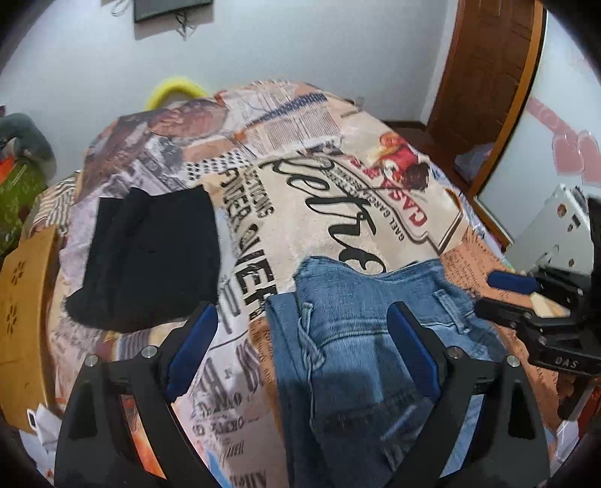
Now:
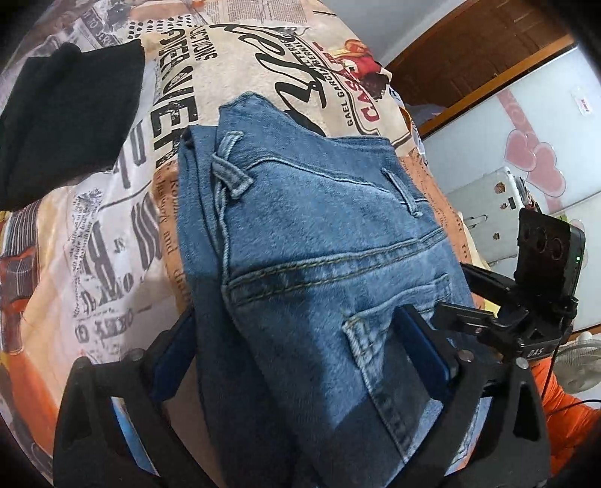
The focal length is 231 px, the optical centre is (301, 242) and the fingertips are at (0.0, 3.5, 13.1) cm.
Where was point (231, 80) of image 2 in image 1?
[291, 237]
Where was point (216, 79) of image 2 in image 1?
[279, 238]
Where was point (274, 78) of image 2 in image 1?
[326, 222]
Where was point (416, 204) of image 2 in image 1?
[465, 320]
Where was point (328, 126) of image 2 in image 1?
[381, 250]
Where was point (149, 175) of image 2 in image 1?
[245, 325]
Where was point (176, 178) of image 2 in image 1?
[267, 329]
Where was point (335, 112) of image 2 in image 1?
[385, 233]
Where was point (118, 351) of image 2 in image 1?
[229, 442]
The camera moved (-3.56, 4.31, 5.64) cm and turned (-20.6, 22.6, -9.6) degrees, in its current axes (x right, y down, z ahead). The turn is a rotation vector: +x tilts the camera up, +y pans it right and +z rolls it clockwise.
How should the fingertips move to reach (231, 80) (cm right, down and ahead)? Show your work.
Match in image 1: (291, 237)
Lens distortion: too large to triangulate
Depth ≈ 16.5 cm
Right of the camera ≈ -6.4 cm
Down from the camera ≈ -14.7 cm
From the fingertips = (right, down, depth) − fingertips = (-6.4, -14.7, 16.5) − (0.0, 3.5, 13.1) = (-6.4, -18.2, 3.4) cm
Between the fingers? no
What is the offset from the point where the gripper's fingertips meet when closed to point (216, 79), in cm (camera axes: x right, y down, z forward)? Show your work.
Match in image 1: (279, 238)
Lens distortion: too large to triangulate
Depth ≈ 15.9 cm
Right of the camera ≈ -7.6 cm
Down from the camera ≈ -14.7 cm
From the fingertips = (right, down, depth) − fingertips = (-7.6, -14.7, 15.9) − (0.0, 3.5, 13.1) = (-7.6, -18.2, 2.8) cm
Between the fingers? no
